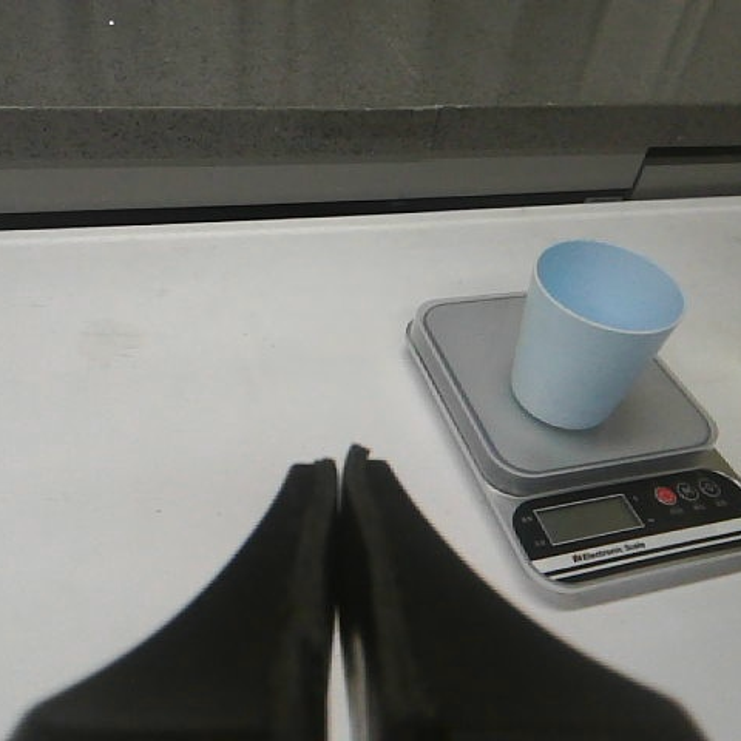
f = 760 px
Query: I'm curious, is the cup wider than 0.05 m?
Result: Yep.
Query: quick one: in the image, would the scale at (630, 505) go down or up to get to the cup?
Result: Up.
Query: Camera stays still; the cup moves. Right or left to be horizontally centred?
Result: Left.
